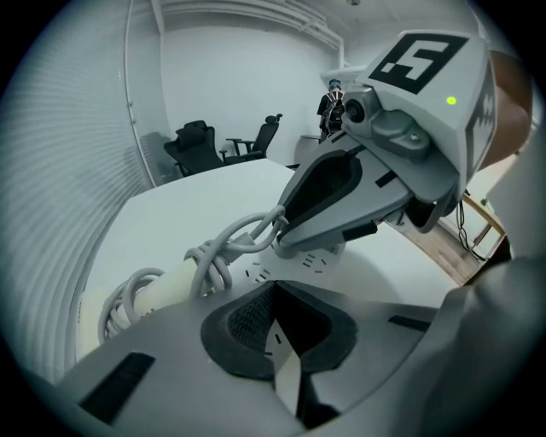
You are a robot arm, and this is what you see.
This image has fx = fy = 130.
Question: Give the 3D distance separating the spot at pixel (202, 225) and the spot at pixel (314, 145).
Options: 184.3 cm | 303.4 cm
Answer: 303.4 cm

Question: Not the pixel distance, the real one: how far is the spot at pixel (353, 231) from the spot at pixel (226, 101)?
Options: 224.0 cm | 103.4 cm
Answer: 224.0 cm

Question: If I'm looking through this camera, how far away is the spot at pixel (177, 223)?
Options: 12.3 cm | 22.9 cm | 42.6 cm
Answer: 22.9 cm

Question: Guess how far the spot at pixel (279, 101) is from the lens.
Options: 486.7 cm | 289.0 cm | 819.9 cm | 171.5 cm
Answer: 171.5 cm

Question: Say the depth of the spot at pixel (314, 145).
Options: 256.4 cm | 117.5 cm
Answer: 256.4 cm

